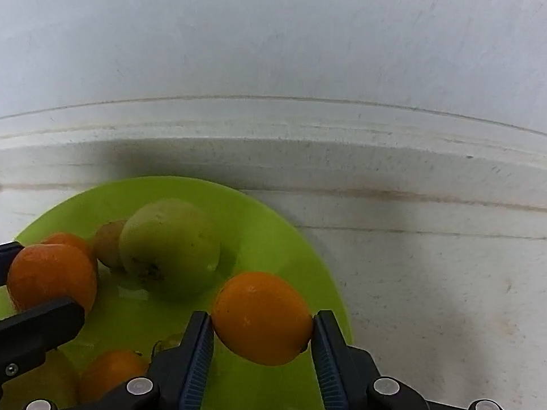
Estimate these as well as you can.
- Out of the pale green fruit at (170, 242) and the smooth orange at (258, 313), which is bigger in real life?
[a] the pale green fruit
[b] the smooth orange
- a
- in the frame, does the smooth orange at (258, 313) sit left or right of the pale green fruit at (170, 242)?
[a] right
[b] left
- a
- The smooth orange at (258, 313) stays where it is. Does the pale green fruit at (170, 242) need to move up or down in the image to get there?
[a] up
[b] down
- b
